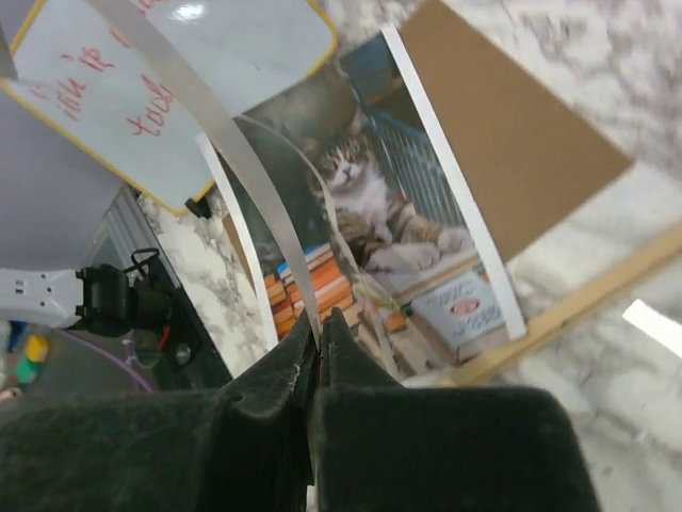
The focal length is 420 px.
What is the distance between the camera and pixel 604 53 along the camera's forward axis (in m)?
0.371

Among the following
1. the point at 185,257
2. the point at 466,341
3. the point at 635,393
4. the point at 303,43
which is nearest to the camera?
the point at 635,393

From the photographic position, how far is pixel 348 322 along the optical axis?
18.43 inches

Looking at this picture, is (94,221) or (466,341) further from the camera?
(94,221)

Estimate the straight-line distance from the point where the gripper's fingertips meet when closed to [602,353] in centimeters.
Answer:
29.0

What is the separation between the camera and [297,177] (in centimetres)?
54.4

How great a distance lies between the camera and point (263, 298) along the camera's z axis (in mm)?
545

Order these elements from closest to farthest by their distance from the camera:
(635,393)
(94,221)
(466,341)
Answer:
1. (635,393)
2. (466,341)
3. (94,221)

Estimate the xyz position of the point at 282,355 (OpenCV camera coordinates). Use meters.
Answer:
(-0.014, 0.022, 0.095)

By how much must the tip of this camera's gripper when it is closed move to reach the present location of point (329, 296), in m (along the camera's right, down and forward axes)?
(-0.011, 0.023, 0.337)

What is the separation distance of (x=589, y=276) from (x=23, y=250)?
0.910 metres

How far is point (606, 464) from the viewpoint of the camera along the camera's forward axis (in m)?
0.322

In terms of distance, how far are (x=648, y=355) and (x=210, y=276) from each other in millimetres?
525

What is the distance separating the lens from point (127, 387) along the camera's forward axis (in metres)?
0.676

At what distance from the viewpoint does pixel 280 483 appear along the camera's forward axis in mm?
61

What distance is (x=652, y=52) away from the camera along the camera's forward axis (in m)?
0.351

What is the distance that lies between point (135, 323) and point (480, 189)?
19.63 inches

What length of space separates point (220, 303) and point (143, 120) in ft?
0.881

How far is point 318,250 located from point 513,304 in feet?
0.773

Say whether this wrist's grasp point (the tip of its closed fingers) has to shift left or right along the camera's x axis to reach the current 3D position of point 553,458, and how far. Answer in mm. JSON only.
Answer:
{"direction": "right", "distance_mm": 21}

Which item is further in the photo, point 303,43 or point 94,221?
point 94,221

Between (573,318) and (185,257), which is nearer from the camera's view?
(573,318)

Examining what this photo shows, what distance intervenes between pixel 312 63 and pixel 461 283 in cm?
34.2

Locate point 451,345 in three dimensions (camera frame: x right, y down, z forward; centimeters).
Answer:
(10.2, 8.2, 39.7)

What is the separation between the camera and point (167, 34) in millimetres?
505

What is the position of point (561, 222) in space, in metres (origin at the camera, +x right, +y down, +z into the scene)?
(0.192, -0.032, 0.368)

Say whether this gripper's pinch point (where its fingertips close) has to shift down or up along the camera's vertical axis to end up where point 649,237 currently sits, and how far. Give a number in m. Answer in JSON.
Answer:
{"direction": "up", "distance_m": 0.037}
